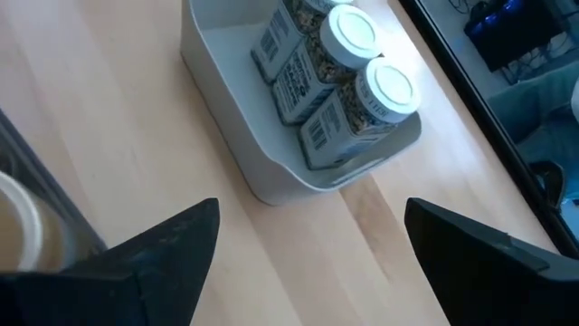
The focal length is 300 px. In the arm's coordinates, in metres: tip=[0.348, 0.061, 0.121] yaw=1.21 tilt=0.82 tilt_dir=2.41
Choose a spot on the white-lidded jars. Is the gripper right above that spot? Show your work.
White-lidded jars: at (362, 60)
Where the gripper would land: (238, 248)
Error right in the image: about 0.052 m
Error up in the image: about 0.112 m
Image right, in the arm's axes = (cos(yaw), sin(yaw)) = (cos(1.21), sin(1.21)) = (0.353, 0.936)
Image up, in the arm's axes = (-sin(yaw), cos(yaw)) = (-0.936, 0.353)
Move = error right * image right + error up * image up = 0.052 * (0.353, 0.936) + 0.112 * (-0.936, 0.353) = (-0.086, 0.088) m
Goal = tip + move = (0.348, 0.061) + (-0.086, 0.088) = (0.262, 0.149) m
Distance to move = sqrt((-0.086)^2 + 0.088^2) = 0.123 m
Lined up (within 0.02 m)? 0.123 >= 0.02, so no
